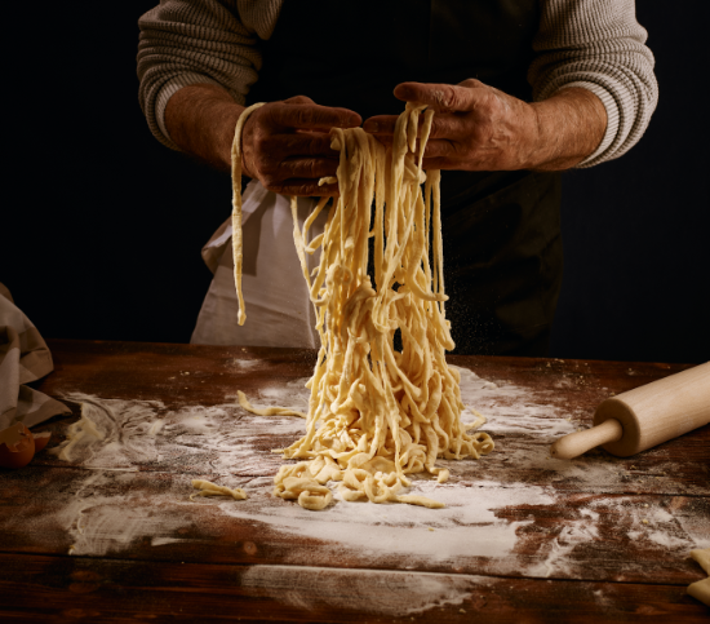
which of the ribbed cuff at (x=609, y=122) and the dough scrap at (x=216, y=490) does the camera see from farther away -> the ribbed cuff
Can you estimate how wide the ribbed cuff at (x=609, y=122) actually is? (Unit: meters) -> 0.098 m
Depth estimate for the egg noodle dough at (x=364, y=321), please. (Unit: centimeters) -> 107.5 cm
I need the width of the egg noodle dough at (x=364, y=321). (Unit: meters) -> 0.228 m
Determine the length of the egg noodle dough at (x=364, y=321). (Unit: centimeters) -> 39.7 cm
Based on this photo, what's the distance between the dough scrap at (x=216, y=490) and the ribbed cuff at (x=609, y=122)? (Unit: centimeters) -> 69.0 cm
